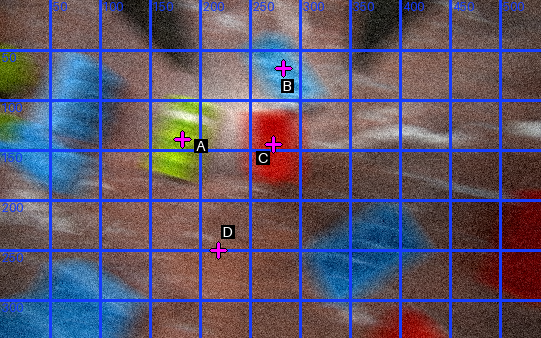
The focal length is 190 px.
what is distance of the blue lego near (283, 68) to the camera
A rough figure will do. I'd say 157 millimeters.
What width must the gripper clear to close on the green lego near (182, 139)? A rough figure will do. My estimate is 34 millimeters.
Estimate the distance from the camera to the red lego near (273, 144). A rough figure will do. It's roughly 124 millimeters from the lens.
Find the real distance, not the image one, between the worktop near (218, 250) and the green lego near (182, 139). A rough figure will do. About 88 millimeters.
